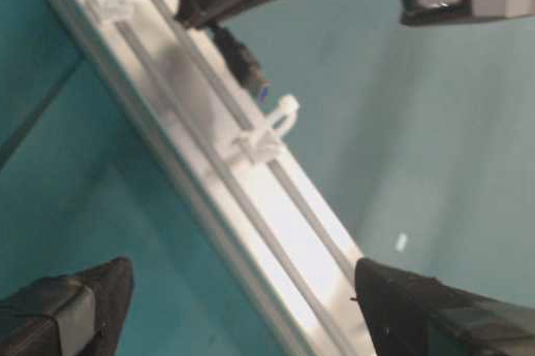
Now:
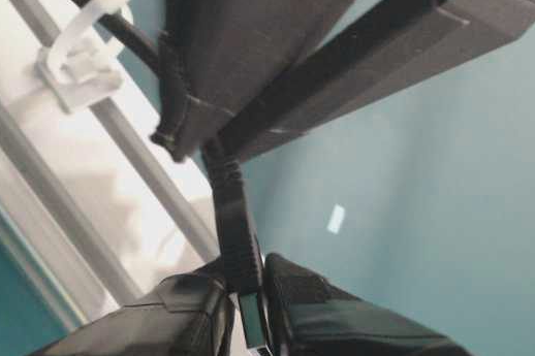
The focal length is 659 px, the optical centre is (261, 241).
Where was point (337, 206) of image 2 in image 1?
[401, 234]
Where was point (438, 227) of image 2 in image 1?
[468, 254]
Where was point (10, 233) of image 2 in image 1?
[223, 226]
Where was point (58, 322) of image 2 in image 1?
[239, 282]
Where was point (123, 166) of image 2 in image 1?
[281, 195]
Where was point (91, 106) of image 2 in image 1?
[266, 162]
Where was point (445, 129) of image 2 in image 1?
[474, 193]
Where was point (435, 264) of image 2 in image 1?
[465, 277]
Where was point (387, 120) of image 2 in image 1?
[435, 185]
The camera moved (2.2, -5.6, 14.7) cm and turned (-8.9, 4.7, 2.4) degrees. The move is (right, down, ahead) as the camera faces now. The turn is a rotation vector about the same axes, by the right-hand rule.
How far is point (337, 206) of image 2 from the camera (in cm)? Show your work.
In image 1: (401, 234)
Lens distortion: small
Corrected for the turn = (401, 234) rotated by (8.9, -4.7, -2.4) degrees = (344, 127)
Shift in y = 127 - 206 = -79 px
Pixels from centre = 127 - 241 = -114 px
Depth = (focal length · move down - pixels from centre · move ahead) / shift = (659 · (-5.6) - (-114) · 14.7) / (-79) = (-3690.4 - (-1675.8)) / (-79) = -2014.6 / (-79) = 25.5 cm
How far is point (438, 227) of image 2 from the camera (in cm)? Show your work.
In image 1: (468, 254)
Lens distortion: small
Corrected for the turn = (468, 254) rotated by (8.9, -4.7, -2.4) degrees = (410, 144)
Shift in y = 144 - 227 = -83 px
Pixels from centre = 144 - 241 = -97 px
Depth = (focal length · move down - pixels from centre · move ahead) / shift = (659 · (-5.6) - (-97) · 14.7) / (-83) = (-3690.4 - (-1425.9)) / (-83) = -2264.5 / (-83) = 27.3 cm
